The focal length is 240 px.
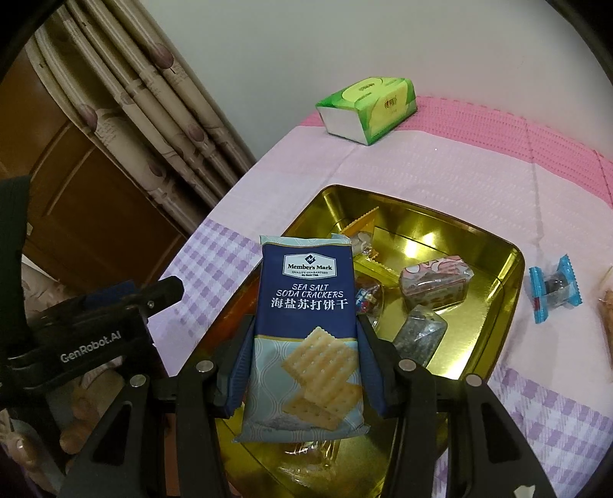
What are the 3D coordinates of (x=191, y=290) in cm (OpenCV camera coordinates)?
(-14.8, 3.9, 28.2)

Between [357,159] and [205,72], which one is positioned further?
[205,72]

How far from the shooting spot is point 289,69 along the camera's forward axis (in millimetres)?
434

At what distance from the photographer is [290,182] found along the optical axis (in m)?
0.314

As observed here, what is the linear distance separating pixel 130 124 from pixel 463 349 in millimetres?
1003

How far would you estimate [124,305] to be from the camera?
9.5cm

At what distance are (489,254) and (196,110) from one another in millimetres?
950

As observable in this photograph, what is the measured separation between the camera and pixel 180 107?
636 millimetres

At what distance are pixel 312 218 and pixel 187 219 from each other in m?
0.807

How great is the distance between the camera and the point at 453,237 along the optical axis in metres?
0.148

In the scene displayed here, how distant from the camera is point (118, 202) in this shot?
2.401 ft

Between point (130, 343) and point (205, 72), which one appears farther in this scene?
point (205, 72)

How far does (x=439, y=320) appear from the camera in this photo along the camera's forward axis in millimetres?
122

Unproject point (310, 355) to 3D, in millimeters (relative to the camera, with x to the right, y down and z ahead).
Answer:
(2, 43, 100)

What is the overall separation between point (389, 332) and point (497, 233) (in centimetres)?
13.6

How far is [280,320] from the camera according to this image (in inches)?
4.33

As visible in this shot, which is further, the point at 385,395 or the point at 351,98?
the point at 351,98

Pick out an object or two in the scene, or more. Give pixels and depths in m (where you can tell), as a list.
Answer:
- blue-wrapped candy [556, 290]
- brown wooden door [77, 191]
- green tissue box [368, 110]: 0.254 m
- gold tin tray [510, 298]
- pink-white wrapped cake [436, 284]: 0.138 m
